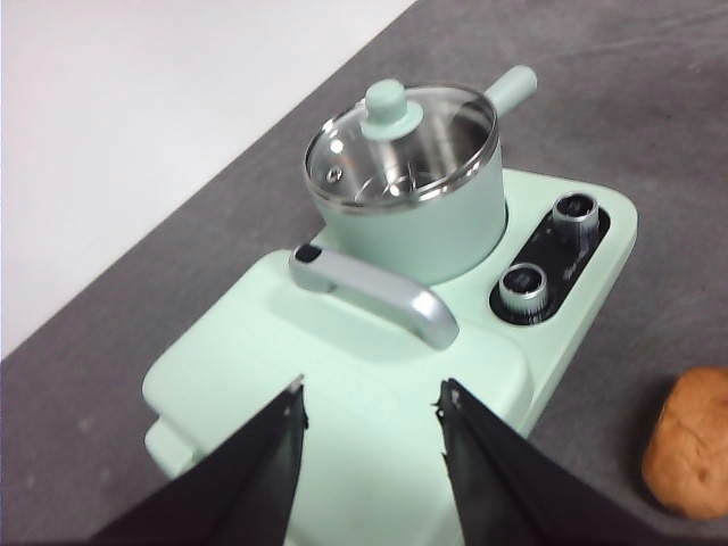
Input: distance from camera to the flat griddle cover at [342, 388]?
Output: 13.2 in
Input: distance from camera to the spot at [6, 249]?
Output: 23.2 in
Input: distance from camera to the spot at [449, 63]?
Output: 30.8 in
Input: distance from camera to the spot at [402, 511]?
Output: 10.7 in
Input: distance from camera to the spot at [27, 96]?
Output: 22.3 in
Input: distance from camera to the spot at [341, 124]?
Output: 17.9 in
